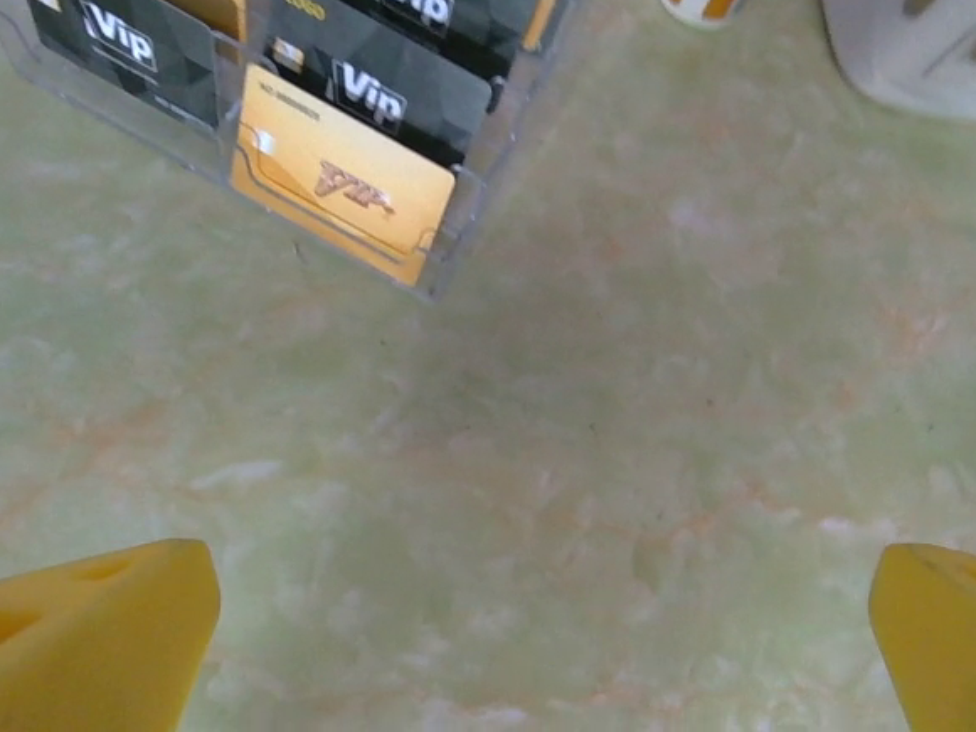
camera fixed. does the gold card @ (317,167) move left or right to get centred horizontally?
right
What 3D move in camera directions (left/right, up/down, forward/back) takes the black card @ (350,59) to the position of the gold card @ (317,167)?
left: 17 millimetres, then down: 35 millimetres, then forward: 16 millimetres
